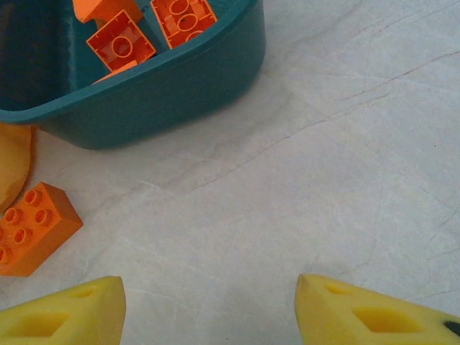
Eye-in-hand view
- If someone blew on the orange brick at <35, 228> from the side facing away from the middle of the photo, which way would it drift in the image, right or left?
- Right
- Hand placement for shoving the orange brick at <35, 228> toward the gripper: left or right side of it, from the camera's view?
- Left
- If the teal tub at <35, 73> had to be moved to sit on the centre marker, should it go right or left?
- Right
